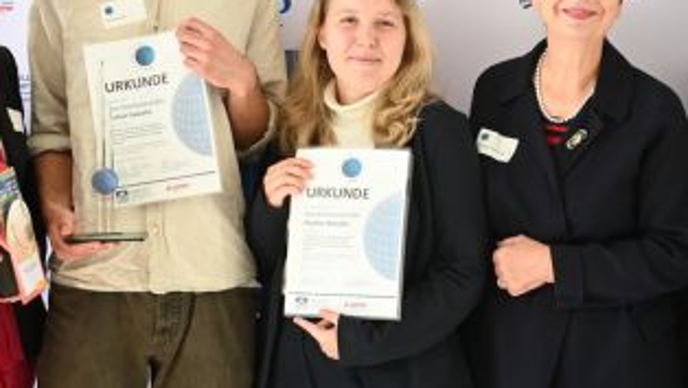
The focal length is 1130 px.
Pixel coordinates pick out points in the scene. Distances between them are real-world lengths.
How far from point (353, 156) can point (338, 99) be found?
22 cm

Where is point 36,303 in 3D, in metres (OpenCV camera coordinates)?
(-0.77, 0.27, 2.80)

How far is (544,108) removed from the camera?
2748 millimetres

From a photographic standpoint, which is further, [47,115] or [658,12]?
[658,12]

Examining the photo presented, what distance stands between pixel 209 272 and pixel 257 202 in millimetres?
207

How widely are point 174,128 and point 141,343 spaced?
1.73 ft

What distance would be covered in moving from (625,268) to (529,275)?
220 millimetres

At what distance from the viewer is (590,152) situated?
267 centimetres

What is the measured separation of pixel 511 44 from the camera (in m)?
3.38

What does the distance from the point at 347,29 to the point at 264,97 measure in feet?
0.96

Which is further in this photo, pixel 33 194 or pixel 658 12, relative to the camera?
pixel 658 12

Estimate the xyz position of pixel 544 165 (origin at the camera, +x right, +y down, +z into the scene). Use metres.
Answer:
(0.47, -0.07, 2.67)

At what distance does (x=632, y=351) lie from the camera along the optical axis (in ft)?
8.81

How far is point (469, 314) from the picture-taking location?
272 cm

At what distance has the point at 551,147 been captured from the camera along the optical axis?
106 inches

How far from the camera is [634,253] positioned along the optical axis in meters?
2.64

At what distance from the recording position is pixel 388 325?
100 inches

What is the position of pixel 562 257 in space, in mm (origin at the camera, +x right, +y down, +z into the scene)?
(497, 144, 2601)

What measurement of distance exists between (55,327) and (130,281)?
0.23 m

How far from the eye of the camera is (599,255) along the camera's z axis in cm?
261
